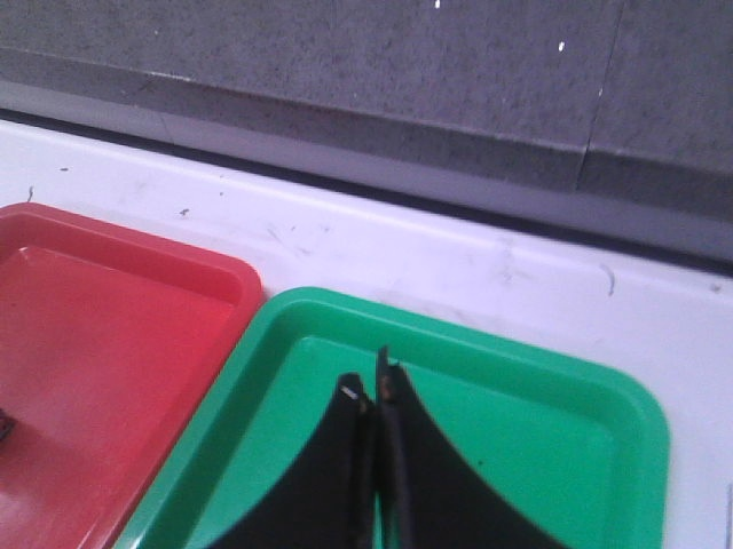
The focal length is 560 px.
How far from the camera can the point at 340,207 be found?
0.488 m

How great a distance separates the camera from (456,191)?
456 mm

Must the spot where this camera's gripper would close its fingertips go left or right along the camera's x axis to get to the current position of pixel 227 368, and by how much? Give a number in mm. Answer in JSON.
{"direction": "left", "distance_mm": 88}

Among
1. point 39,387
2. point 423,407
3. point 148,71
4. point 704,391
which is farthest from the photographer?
point 148,71

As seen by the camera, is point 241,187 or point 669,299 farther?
point 241,187

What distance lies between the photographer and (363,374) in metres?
0.379

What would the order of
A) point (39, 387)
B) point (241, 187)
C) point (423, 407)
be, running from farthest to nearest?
point (241, 187)
point (39, 387)
point (423, 407)

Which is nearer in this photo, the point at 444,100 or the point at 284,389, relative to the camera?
the point at 284,389

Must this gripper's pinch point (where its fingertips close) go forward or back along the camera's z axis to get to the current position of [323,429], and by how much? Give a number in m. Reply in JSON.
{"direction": "back", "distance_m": 0.027}

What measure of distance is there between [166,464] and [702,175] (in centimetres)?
36.2

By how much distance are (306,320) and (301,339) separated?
0.015 meters

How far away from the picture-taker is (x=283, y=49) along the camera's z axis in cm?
47.4

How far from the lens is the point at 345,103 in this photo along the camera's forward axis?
1.382 ft

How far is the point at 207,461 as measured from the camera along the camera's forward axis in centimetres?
33.1

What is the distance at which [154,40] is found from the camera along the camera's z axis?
0.501m

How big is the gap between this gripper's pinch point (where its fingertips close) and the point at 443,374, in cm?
26.5

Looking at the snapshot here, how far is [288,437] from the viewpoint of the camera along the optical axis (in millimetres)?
354

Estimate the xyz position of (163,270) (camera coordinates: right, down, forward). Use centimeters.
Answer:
(-15.4, 0.7, 43.6)

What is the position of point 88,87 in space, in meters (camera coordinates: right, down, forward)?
(-0.245, -0.156, 0.510)

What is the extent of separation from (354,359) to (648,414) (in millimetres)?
180

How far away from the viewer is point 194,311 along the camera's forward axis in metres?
0.424

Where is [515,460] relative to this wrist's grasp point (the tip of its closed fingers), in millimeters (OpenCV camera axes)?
(88, 86, 220)

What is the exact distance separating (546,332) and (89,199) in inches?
16.19

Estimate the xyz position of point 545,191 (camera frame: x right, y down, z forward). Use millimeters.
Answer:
(135, -52, 419)

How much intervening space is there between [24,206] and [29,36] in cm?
17.3

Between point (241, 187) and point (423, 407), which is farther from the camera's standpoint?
point (241, 187)

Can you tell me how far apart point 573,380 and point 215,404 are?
0.214m
